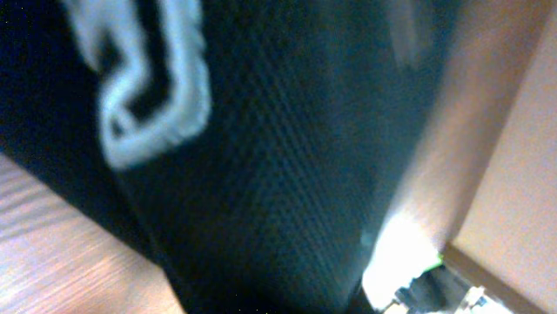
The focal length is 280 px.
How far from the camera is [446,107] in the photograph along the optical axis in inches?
8.25

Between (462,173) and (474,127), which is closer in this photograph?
(474,127)

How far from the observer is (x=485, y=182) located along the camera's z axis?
349mm

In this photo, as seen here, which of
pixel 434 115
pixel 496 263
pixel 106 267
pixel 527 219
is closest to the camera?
pixel 106 267

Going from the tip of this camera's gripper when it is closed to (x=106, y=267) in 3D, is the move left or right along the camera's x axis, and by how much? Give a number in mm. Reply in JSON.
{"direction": "left", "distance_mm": 72}

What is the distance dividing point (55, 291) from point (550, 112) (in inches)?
14.78

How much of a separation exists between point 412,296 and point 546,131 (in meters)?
0.284

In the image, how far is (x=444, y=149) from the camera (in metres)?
0.243

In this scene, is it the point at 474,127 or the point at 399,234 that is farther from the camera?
the point at 399,234

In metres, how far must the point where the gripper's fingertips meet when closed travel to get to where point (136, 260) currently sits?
0.071

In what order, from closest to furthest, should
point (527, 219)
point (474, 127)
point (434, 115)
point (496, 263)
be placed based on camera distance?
point (434, 115)
point (474, 127)
point (527, 219)
point (496, 263)

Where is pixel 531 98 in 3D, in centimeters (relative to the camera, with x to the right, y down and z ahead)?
(23.7, -5.3, 26.0)

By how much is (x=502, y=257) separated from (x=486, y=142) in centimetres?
19.8

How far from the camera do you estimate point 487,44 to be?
7.70 inches

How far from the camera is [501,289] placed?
0.387 m

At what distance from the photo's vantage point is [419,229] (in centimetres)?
31.8

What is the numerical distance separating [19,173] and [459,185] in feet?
1.198

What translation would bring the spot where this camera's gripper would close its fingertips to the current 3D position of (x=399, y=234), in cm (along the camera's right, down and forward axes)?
(12.7, 4.6, 19.5)

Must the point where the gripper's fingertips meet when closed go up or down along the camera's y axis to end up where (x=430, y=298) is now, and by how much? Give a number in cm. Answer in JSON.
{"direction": "down", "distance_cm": 17.3}

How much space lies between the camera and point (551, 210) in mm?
301

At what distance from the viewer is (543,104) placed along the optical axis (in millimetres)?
253

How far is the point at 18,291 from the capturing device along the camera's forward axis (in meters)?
0.104

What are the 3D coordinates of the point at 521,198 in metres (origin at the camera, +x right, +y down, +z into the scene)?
(0.282, 0.049, 0.321)

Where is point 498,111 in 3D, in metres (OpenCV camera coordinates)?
(0.210, -0.042, 0.264)

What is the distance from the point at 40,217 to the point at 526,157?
0.393 metres

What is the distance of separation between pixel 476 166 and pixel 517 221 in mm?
101

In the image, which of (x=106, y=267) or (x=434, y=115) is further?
(x=434, y=115)
